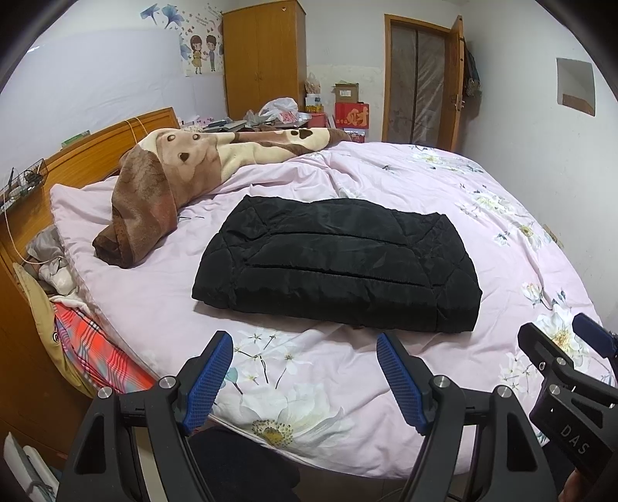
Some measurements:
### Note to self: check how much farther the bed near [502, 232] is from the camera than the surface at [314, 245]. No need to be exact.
I'd say 16 cm.

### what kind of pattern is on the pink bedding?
big white flowers with leaves

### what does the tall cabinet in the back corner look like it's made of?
it looks like it's made of wood.

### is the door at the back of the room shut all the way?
no, the door at the back is standing open.

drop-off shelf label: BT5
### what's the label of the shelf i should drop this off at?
the drop-off shelf label is BT5.

